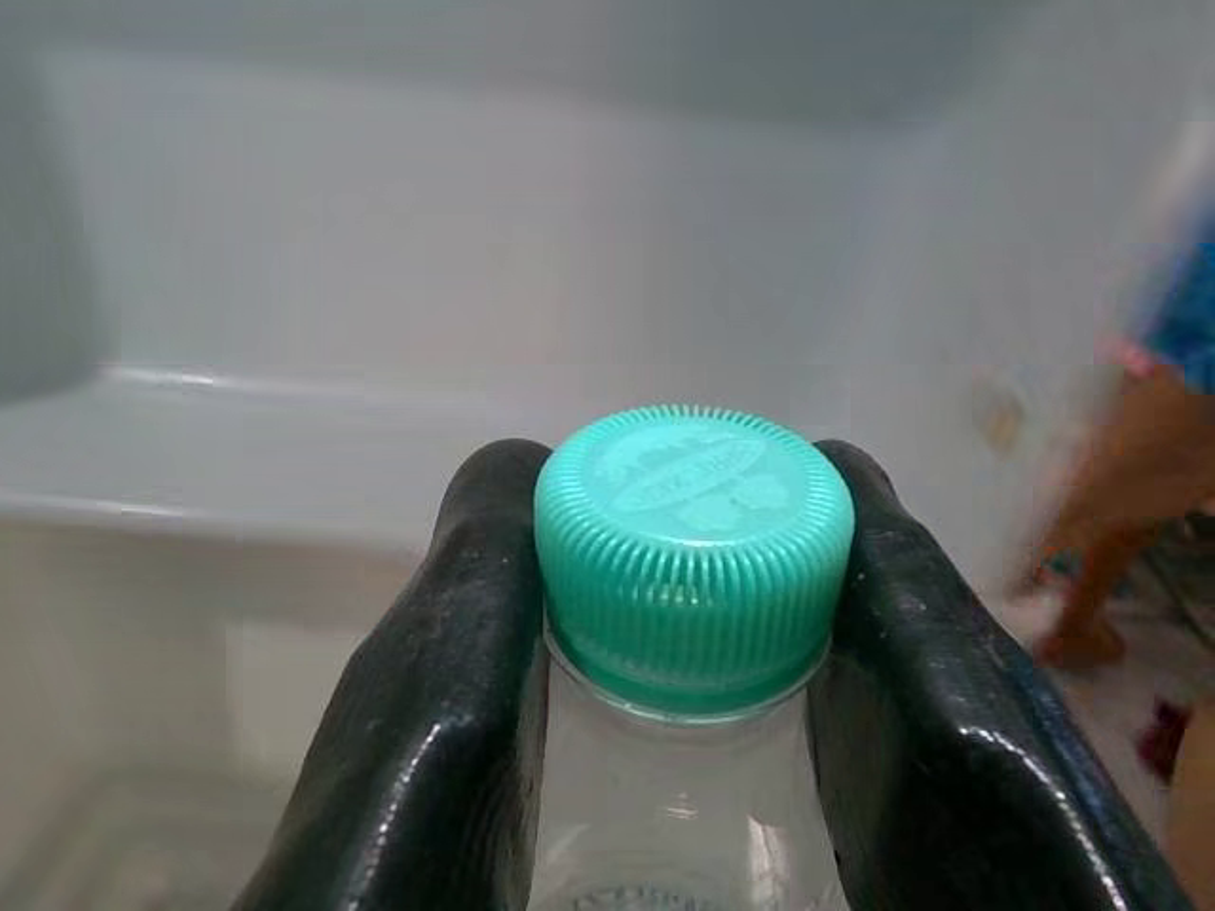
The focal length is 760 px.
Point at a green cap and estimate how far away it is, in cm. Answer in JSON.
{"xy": [693, 526], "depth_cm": 6.8}
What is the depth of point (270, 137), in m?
0.207
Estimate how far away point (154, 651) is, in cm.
32.3
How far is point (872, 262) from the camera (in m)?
0.212
